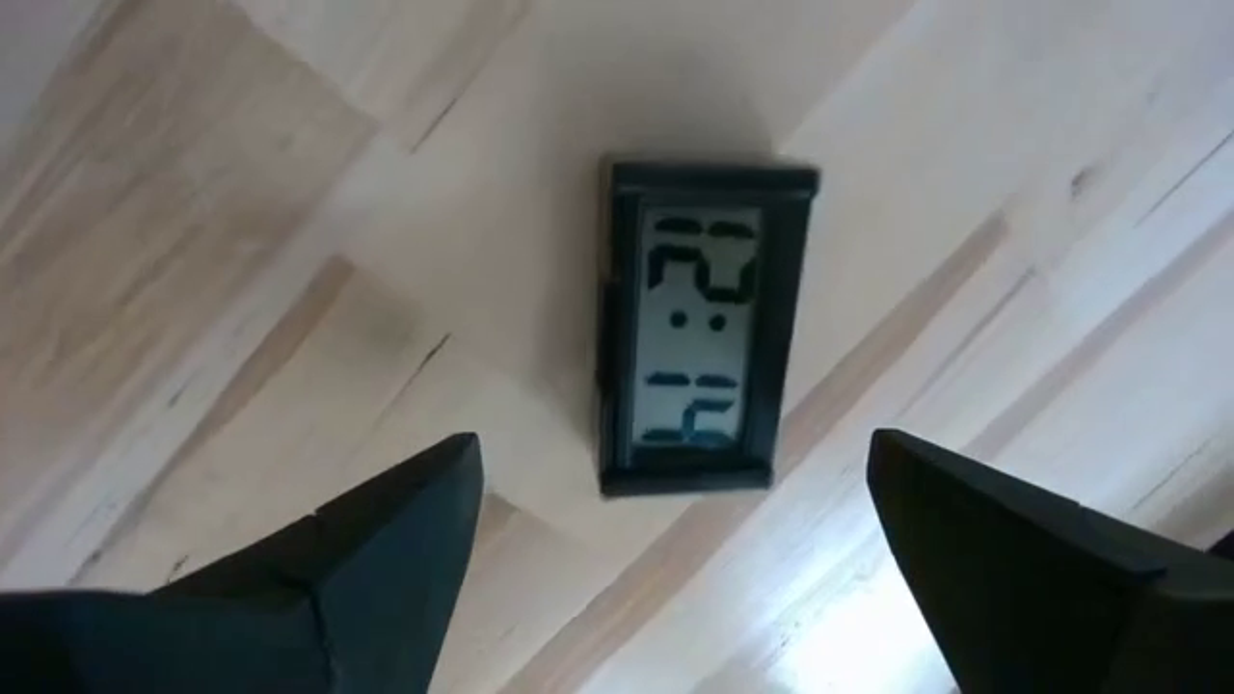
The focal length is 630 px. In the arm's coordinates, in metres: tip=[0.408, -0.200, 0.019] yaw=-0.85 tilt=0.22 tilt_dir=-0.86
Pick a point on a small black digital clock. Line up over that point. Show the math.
Small black digital clock: pixel (698, 330)
Spot straight below the gripper: (678, 433)
Error right in the image ≈ 0.003 m
Error up in the image ≈ 0.020 m
Image right, in the arm's axes = (cos(yaw), sin(yaw)) = (cos(-0.85), sin(-0.85)) = (0.660, -0.751)
Image up, in the arm's axes = (-sin(yaw), cos(yaw)) = (0.751, 0.660)
Move = error right × image right + error up × image up = 0.003 × (0.660, -0.751) + 0.020 × (0.751, 0.660) = (0.017, 0.011) m
Goal = tip + move = (0.408, -0.200) + (0.017, 0.011) = (0.425, -0.189) m
Length of the move = √(0.017² + 0.011²) = 0.02025 m
Lined up before the move (within 0.02 m)? 0.02025 ≥ 0.02, so no
